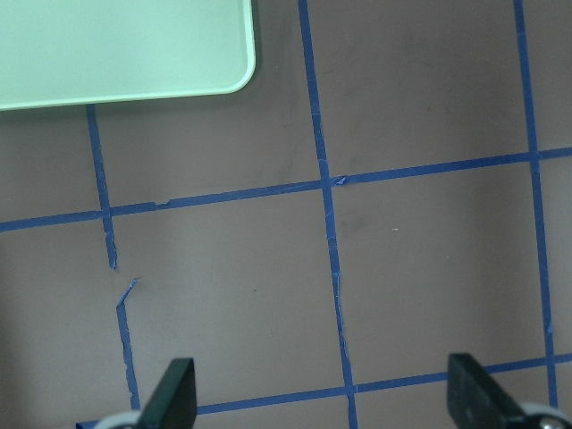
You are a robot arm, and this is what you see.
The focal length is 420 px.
Based on this photo, what's the distance between the point at (x=210, y=182) and the rectangular mint-green tray at (x=117, y=46) in meters?

0.175 meters

Is the point at (x=499, y=395) farther from the camera than the point at (x=54, y=41), or is it the other way around?

the point at (x=54, y=41)

Estimate how far from the lens the rectangular mint-green tray at (x=117, y=46) is. Give it in meters.

0.442 meters

